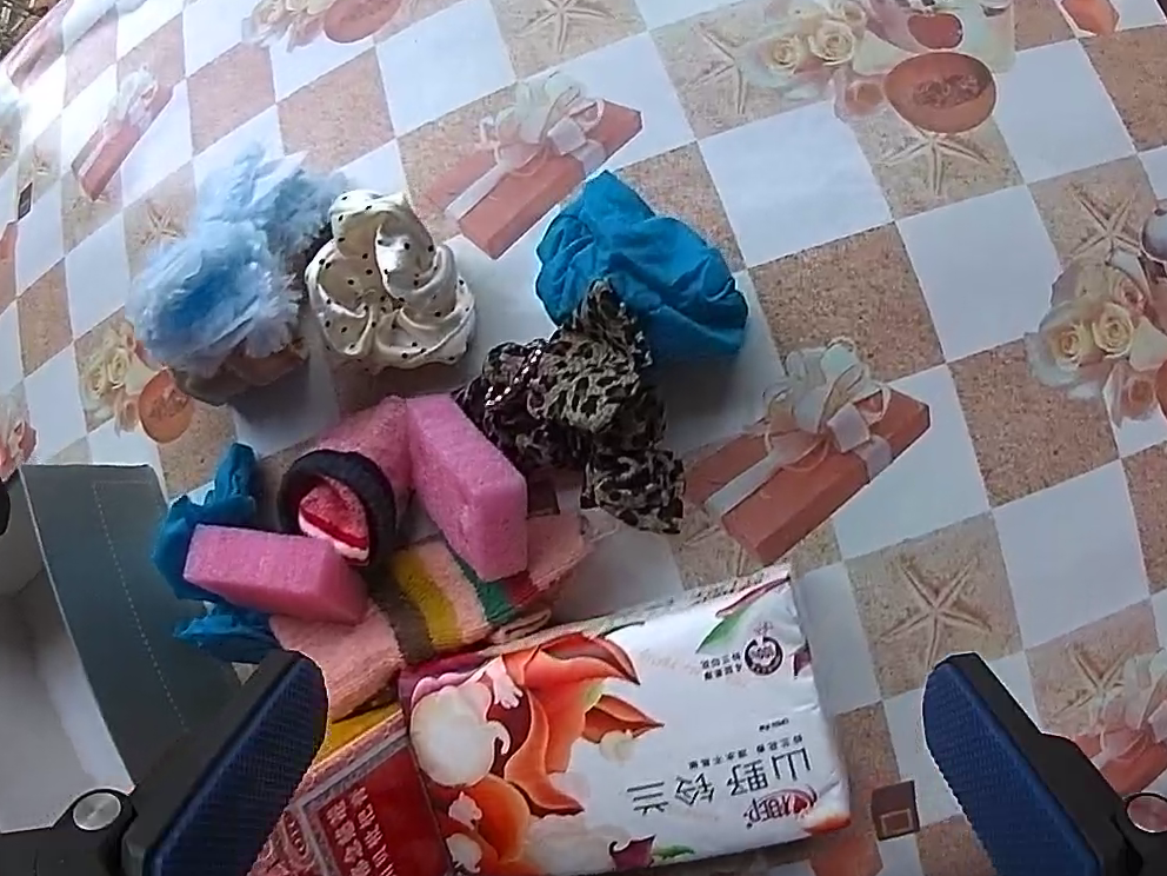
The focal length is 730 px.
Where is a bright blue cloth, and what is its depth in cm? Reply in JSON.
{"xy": [675, 283], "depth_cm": 24.5}
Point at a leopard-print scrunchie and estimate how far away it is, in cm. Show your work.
Pixel: (565, 400)
Endpoints: (535, 341), (658, 530)
Apparent size = √((658 − 535)² + (530 − 341)²) = 225 px
Actual size ≈ 8.2 cm
Distance from the camera = focal length × actual size ÷ apparent size = 730 × 8.2 ÷ 225 = 26.6 cm
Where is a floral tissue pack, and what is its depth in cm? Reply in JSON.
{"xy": [657, 735], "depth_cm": 23.0}
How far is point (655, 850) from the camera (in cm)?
23.1
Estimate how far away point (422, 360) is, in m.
0.296
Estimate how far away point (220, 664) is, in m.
0.335
